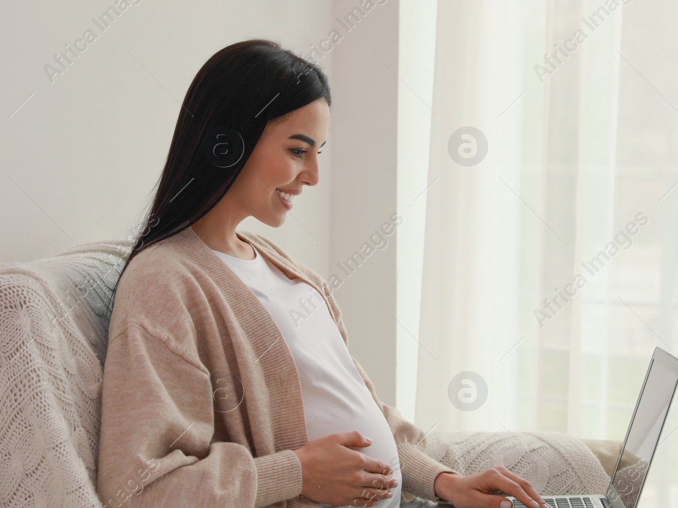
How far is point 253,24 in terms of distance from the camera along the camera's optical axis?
6.56ft

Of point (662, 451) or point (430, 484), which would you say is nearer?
point (430, 484)

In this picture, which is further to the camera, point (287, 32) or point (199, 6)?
point (287, 32)

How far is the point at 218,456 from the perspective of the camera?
39.5 inches

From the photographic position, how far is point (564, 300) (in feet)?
7.12

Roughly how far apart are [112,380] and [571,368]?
59.0 inches

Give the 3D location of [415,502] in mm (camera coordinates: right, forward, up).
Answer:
(131, 1316, -425)

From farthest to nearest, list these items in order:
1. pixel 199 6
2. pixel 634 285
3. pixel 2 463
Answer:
pixel 634 285, pixel 199 6, pixel 2 463

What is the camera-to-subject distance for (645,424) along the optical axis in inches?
46.0

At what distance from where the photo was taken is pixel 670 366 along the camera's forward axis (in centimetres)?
114

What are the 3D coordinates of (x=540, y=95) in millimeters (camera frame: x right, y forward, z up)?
(577, 2221, 453)

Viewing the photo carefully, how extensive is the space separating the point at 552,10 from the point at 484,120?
344 millimetres

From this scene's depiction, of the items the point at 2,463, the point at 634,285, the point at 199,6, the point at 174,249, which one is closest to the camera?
the point at 2,463

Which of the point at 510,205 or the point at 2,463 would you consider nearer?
the point at 2,463

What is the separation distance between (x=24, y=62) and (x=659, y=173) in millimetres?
1581

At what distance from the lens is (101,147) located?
151 centimetres

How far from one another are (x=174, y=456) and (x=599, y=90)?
5.37ft

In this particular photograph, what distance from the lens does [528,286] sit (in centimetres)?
225

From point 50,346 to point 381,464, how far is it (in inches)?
19.2

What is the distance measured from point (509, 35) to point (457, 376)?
1.00 m

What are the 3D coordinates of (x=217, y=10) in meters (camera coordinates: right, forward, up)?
(-0.29, 1.85, 0.58)

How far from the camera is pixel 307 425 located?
46.0 inches

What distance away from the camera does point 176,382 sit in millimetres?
1008
